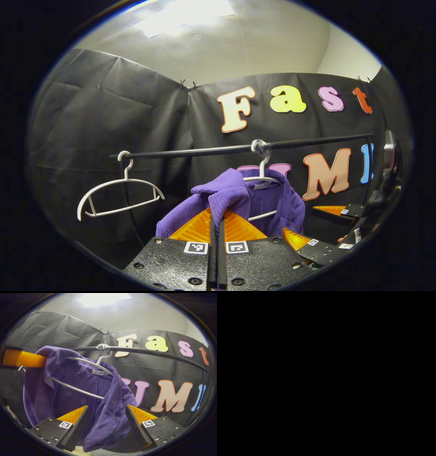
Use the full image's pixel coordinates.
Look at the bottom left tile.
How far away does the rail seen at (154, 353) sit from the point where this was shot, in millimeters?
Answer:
179 millimeters or so.
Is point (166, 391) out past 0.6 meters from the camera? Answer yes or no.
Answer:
No.
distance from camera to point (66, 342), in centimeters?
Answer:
58.1 centimeters.
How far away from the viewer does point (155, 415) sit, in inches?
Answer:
I'd say 15.4 inches.
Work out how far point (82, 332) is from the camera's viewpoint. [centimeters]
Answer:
Estimated at 73.4 centimeters.
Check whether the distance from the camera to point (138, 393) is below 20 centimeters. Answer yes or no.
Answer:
No.
